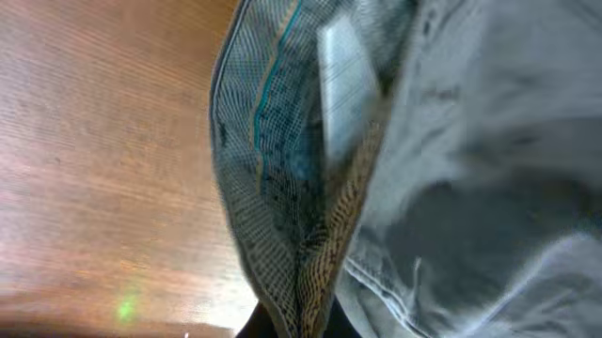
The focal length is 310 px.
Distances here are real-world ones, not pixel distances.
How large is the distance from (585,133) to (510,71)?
8.6 centimetres

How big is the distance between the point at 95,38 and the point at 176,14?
3.6 cm

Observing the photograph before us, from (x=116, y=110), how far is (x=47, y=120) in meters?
0.030

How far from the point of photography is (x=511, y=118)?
0.667 ft

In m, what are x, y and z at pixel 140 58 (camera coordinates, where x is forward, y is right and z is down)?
(0.140, -0.074, -0.051)

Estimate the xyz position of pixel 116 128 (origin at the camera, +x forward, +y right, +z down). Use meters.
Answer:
(0.152, -0.093, -0.021)

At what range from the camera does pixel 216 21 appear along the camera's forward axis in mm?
139

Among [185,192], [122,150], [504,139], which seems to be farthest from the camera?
[504,139]

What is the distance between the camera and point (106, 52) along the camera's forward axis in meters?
0.135

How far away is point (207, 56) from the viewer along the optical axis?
0.146 meters

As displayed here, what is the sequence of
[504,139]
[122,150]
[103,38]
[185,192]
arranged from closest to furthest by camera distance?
[103,38]
[122,150]
[185,192]
[504,139]

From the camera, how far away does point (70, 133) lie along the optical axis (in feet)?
0.484

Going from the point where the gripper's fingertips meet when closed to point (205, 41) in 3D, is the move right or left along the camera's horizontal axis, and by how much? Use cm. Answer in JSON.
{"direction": "left", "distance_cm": 4.4}

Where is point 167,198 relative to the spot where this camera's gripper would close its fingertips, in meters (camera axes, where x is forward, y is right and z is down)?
(0.083, -0.077, -0.017)

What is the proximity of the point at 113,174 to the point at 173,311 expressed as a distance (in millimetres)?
121

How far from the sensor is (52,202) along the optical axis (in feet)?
0.531

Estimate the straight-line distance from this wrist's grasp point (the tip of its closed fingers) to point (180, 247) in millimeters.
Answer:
130

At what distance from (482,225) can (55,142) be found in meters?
0.277

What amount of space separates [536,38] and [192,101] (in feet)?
0.658

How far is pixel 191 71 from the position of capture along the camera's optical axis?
5.81 inches

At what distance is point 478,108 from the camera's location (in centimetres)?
19.6

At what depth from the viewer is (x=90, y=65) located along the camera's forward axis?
0.136 meters

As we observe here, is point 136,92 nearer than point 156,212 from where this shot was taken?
Yes

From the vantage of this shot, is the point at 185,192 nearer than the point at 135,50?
No

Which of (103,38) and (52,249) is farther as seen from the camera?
(52,249)

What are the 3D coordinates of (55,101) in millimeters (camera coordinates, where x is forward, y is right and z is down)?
(139, -114, -31)

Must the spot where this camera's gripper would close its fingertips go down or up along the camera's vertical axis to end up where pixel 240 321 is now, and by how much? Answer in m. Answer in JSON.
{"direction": "down", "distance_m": 0.092}
